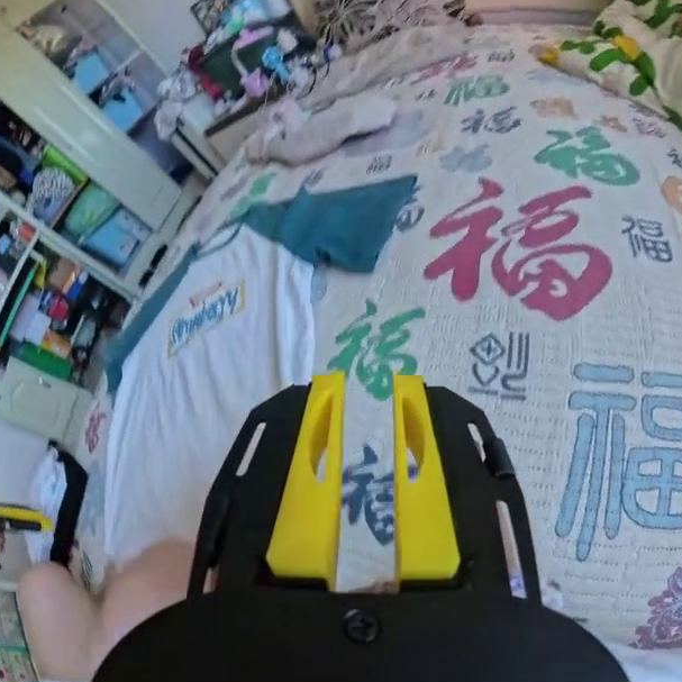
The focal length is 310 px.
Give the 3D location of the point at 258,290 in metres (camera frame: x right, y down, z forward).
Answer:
(-0.141, -0.088, 0.532)

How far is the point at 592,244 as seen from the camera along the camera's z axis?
288 millimetres

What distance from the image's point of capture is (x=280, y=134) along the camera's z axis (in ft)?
2.586

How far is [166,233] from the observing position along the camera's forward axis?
2.304 meters

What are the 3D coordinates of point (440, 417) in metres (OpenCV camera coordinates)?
(0.030, 0.023, 0.090)

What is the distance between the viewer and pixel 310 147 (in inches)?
27.11

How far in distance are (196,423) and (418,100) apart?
85.4 centimetres

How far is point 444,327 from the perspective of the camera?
1.083 ft

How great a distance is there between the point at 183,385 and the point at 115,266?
98.67 inches

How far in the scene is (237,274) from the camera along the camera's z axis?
23.52 inches

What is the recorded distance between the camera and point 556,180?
1.164 feet

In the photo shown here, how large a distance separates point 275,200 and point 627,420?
0.738 m

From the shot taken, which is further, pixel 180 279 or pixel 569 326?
pixel 180 279

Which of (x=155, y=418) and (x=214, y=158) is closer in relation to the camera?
(x=155, y=418)

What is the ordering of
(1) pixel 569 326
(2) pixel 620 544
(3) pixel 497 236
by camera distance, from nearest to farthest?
(2) pixel 620 544 → (1) pixel 569 326 → (3) pixel 497 236

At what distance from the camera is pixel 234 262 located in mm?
630

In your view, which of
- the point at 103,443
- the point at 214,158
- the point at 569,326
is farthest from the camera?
the point at 214,158

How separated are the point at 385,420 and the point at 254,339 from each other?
0.256 m

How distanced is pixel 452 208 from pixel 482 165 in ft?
0.372

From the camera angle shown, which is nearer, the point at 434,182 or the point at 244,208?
the point at 434,182

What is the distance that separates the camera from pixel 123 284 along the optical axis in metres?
2.099

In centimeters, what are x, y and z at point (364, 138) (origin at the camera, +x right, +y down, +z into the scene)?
(4.6, -46.8, 65.3)

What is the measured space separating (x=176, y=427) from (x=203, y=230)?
57.9cm
